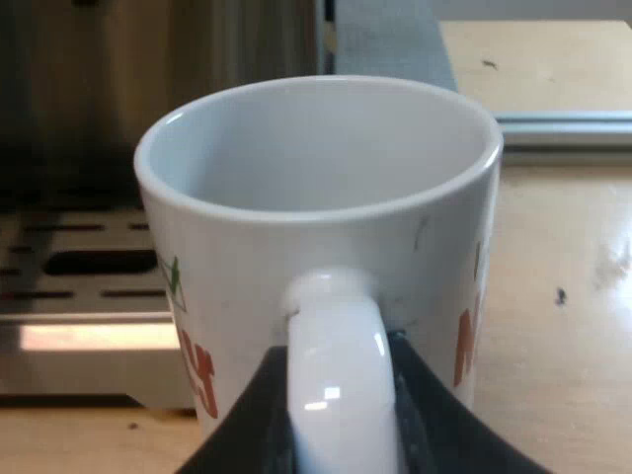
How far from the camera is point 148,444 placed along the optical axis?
286 mm

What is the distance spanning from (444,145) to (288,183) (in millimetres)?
47

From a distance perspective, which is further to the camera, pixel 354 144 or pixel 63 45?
pixel 63 45

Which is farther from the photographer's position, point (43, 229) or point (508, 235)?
point (508, 235)

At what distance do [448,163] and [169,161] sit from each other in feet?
0.231

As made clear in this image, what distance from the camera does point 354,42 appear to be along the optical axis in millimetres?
421

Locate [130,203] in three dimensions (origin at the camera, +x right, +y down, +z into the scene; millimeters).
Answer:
(-106, -24, 331)

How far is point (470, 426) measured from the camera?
77 mm

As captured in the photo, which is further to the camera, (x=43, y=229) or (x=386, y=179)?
(x=43, y=229)

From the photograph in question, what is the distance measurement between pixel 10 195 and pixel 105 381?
5.36 inches

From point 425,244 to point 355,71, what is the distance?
293 millimetres

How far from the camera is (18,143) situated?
335 mm

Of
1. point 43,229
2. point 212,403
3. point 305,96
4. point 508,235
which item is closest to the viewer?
point 212,403

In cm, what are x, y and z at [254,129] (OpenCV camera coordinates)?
(-2.0, -3.3, 16.8)

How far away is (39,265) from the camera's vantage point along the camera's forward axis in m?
0.298

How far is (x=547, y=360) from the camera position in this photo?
0.317 m

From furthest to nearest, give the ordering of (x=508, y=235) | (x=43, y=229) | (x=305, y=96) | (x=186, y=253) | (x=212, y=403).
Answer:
(x=508, y=235) → (x=43, y=229) → (x=305, y=96) → (x=212, y=403) → (x=186, y=253)

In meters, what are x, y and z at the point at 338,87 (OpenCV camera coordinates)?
(0.004, -0.044, 0.165)

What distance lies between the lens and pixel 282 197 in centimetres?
17.9

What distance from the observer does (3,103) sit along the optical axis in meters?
0.317

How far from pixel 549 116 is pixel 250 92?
1.088ft

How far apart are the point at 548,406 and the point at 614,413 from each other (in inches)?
1.21

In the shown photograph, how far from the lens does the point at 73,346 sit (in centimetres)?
26.5
